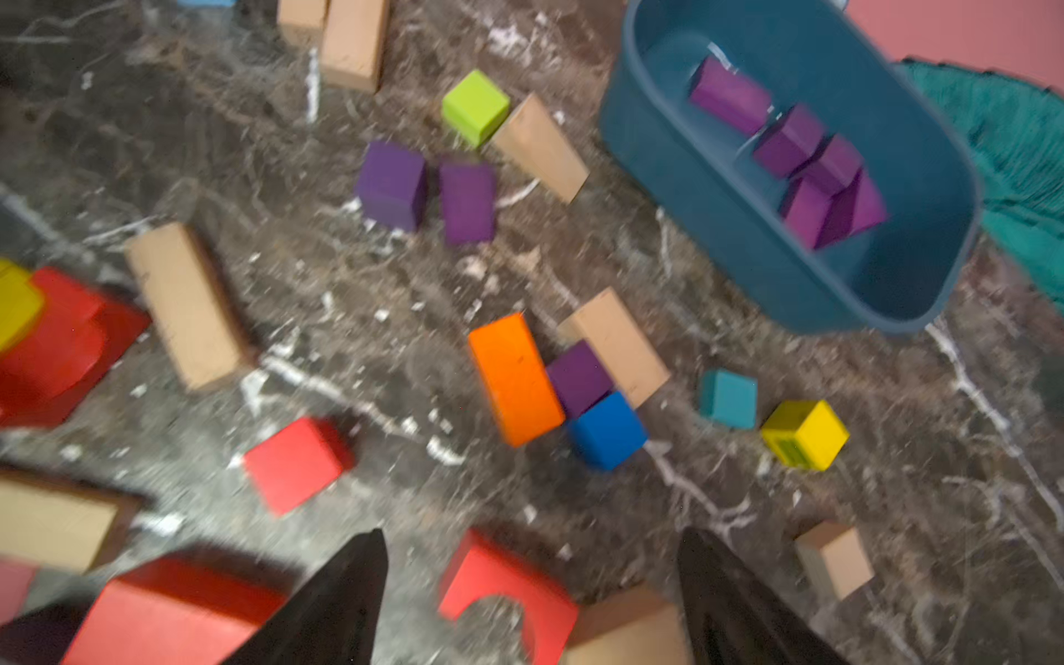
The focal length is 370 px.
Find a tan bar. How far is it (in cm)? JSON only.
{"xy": [625, 345], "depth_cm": 20.9}
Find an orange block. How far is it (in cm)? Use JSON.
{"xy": [513, 380], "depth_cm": 19.1}
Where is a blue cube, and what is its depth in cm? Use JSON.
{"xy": [607, 431], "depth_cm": 19.6}
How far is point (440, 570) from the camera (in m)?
0.19
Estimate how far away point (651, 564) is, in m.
0.22
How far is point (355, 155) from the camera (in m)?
0.22
